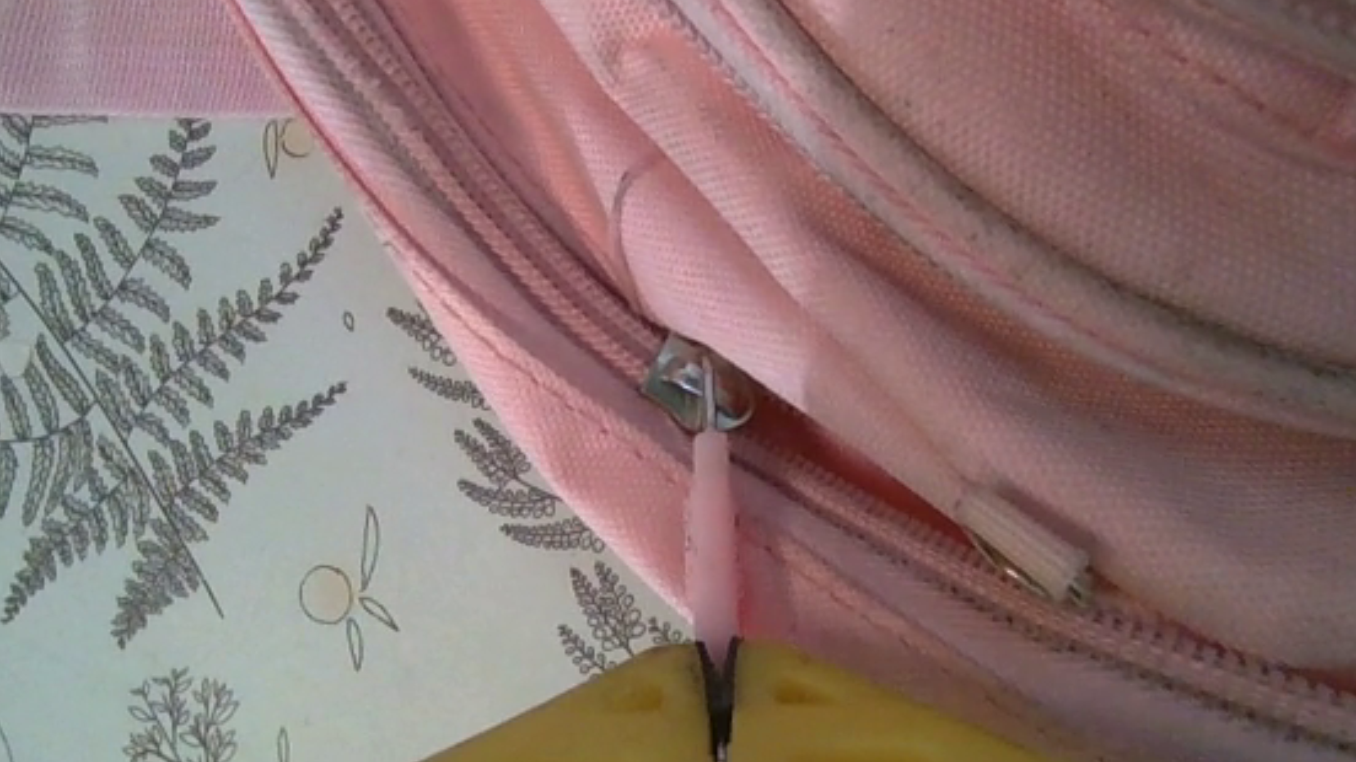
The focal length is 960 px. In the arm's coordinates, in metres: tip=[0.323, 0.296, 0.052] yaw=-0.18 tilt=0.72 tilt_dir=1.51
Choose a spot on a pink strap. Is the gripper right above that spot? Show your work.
Pink strap: at (72, 47)
Where the gripper would land: (743, 667)
Error right in the image ≈ -0.115 m
Error up in the image ≈ 0.104 m
Image right, in the arm's axes = (cos(yaw), sin(yaw)) = (cos(-0.18), sin(-0.18)) = (0.984, -0.179)
Image up, in the arm's axes = (-sin(yaw), cos(yaw)) = (0.179, 0.984)
Move = error right · image right + error up · image up = -0.115 · (0.984, -0.179) + 0.104 · (0.179, 0.984) = (-0.095, 0.123) m
New position = tip + move = (0.323, 0.296) + (-0.095, 0.123) = (0.228, 0.419) m
Length of the move = √((-0.095)² + 0.123²) = 0.155 m
Lined up (within 0.02 m)? 0.155 ≥ 0.02, so no
